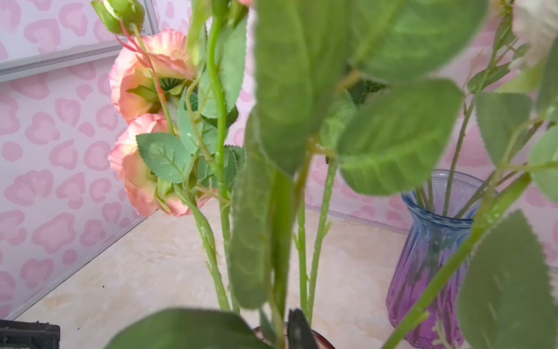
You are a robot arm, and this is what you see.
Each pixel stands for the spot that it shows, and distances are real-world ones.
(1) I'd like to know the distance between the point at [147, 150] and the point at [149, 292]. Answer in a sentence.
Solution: The point at [147, 150] and the point at [149, 292] are 45.1 cm apart.
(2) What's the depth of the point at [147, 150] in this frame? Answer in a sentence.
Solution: The distance between the lens and the point at [147, 150] is 18.6 cm.
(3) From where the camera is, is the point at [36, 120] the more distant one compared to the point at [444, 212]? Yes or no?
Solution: yes
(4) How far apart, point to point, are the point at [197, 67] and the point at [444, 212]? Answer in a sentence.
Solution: The 3D distance between the point at [197, 67] and the point at [444, 212] comes to 34.9 cm.
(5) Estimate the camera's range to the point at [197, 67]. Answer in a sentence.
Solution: The estimated depth of the point at [197, 67] from the camera is 14.6 cm.
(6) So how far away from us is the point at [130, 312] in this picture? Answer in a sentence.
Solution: The camera is separated from the point at [130, 312] by 51.2 cm.
